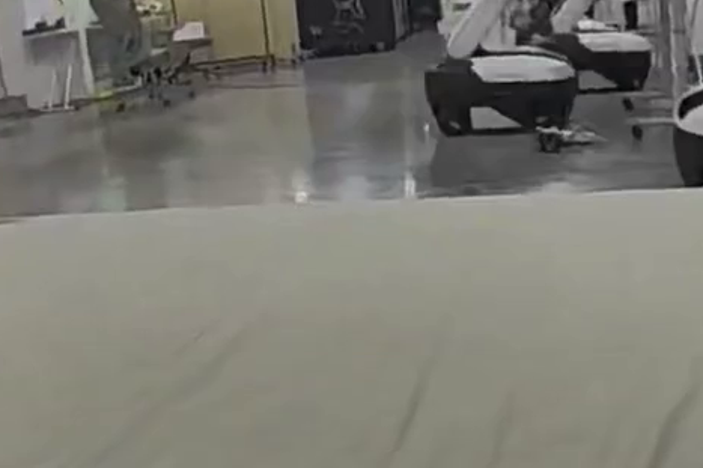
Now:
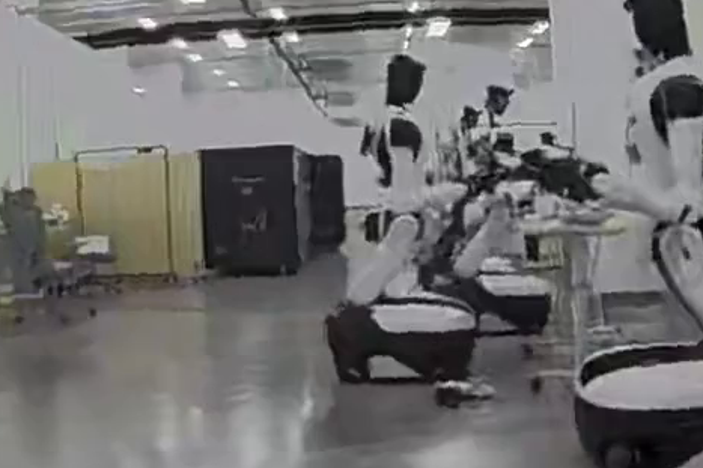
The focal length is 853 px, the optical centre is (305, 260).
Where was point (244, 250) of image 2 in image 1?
[340, 29]
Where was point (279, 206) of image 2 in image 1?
out of view
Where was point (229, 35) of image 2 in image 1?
out of view
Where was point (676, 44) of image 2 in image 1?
out of view
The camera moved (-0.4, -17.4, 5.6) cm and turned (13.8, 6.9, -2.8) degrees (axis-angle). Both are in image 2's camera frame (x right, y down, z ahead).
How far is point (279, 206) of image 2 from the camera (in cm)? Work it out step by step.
In image 1: out of view, so can't triangulate
Depth ~ 817.1 cm
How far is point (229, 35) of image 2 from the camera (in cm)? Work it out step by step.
In image 1: out of view, so can't triangulate
Depth ~ 816.0 cm
